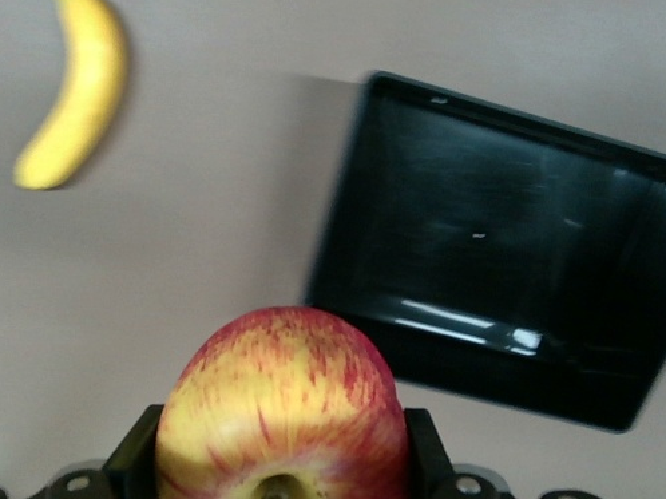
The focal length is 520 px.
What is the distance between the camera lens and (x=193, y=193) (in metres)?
0.499

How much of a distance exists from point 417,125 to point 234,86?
17.2cm

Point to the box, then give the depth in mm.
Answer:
(516, 257), 522 mm

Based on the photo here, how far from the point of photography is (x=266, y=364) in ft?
0.435

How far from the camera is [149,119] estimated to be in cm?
47.8

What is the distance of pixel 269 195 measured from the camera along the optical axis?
501mm

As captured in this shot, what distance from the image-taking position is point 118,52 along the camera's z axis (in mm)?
442

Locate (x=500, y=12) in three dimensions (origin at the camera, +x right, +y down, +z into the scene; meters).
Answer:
(0.147, -0.207, 0.454)

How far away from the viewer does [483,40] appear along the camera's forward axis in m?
0.461

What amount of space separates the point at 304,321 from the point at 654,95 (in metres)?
0.474

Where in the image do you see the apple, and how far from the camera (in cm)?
[282,438], 12.5 cm

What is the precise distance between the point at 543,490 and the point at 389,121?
46.5 centimetres

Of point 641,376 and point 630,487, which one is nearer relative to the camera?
point 641,376

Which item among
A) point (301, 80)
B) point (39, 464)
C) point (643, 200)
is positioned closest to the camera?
point (301, 80)

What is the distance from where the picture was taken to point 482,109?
16.02 inches

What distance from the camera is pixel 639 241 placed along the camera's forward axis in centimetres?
51.1

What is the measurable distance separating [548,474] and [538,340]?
17.7 cm

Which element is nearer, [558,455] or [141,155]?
[141,155]

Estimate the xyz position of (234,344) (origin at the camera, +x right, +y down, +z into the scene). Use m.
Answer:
(-0.027, 0.026, 0.142)
